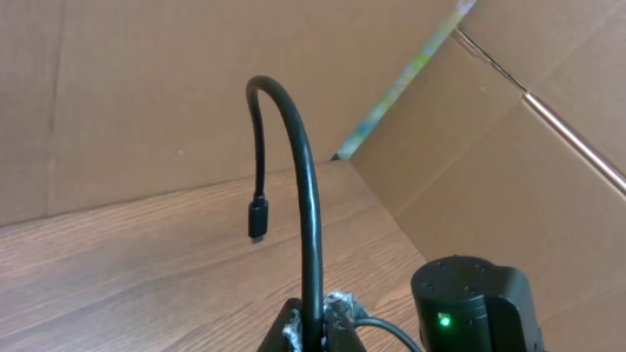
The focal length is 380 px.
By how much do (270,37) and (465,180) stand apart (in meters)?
0.575

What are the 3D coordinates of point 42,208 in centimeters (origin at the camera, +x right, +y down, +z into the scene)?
(-40.8, 5.0, 57.8)

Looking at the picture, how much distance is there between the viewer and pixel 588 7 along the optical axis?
689mm

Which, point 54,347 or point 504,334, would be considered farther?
point 54,347

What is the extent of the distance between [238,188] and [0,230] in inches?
16.04

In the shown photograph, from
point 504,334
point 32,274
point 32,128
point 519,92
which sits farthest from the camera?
point 519,92

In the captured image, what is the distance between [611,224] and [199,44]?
2.605ft

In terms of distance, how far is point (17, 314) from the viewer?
1.618 ft

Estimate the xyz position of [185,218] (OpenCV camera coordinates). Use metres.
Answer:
(-0.239, 0.080, 0.718)

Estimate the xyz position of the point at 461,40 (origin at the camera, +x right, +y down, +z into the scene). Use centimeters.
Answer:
(33.5, -30.4, 85.7)

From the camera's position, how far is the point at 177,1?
1.497 feet

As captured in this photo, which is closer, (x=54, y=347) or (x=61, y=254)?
(x=54, y=347)

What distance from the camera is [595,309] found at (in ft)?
2.448

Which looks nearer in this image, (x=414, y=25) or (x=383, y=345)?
(x=383, y=345)

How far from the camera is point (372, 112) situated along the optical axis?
3.359ft

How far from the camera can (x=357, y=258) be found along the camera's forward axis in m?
0.872

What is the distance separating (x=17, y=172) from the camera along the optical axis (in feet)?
1.658

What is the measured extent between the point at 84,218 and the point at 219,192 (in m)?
0.255

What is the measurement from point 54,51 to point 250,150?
40.9 centimetres

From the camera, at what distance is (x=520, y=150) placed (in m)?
0.805

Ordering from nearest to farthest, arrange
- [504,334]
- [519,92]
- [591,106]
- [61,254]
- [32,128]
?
[504,334], [32,128], [61,254], [591,106], [519,92]

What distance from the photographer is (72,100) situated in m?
0.475

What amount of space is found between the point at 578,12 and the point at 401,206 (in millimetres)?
568
